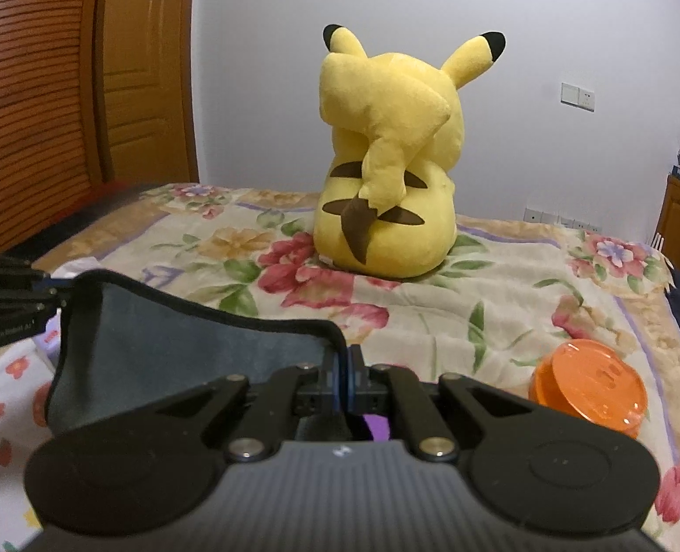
[request] Can you measure point [507, 87] to point [313, 188]? Report lengths in mm.
[reply] 1050 mm.
[request] How much distance separates the camera from point [217, 401]? Report lengths in mm.
[reply] 74 mm.
[request] Between point [507, 87] and point [587, 349], which is nearer the lens?
[reply] Point [587, 349].
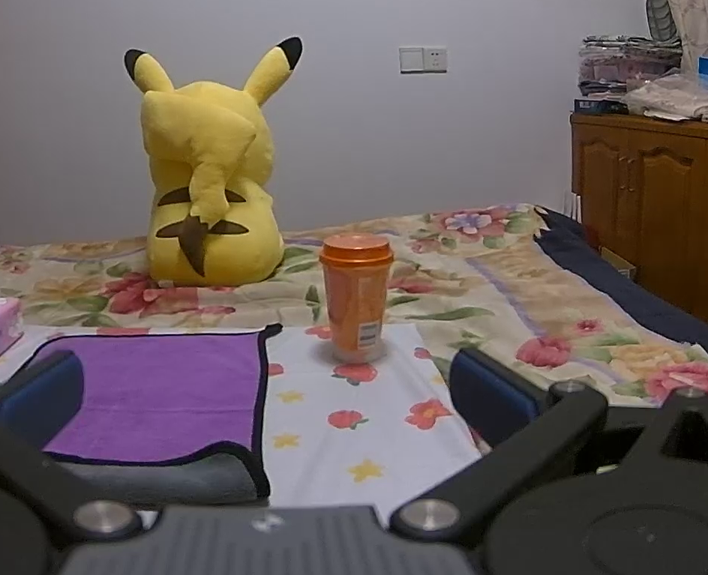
[request] Can you measure point [578, 564] to point [472, 37]? Report lengths in mm.
[reply] 2015 mm.
[request] How much distance separates the camera from point [1, 271]? Report lengths in mm.
[reply] 958 mm.
[request] Between point [472, 37] and point [578, 564], which is nearer the lens?
[reply] Point [578, 564].
